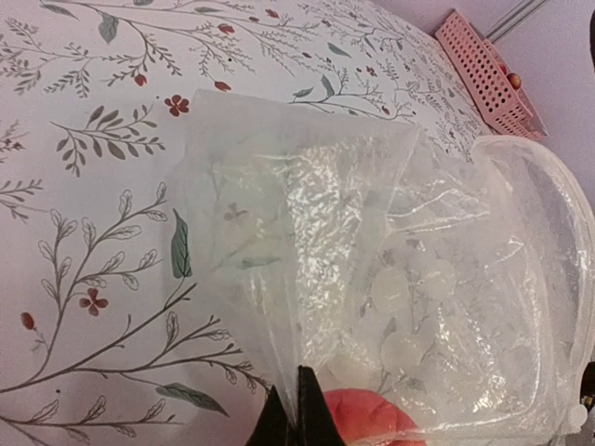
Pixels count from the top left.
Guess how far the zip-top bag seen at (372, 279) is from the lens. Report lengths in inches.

The depth is 7.6 inches.

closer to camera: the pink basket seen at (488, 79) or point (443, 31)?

The pink basket seen at (488, 79) sits closer.

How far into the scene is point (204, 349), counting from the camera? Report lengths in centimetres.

Estimated at 13.4 centimetres.

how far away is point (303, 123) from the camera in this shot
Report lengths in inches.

The depth is 8.7 inches.

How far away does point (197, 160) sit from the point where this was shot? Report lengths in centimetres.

Looks like 17.2 centimetres.

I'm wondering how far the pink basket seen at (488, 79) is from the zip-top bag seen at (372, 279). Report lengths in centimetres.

It comes to 52.0 centimetres.

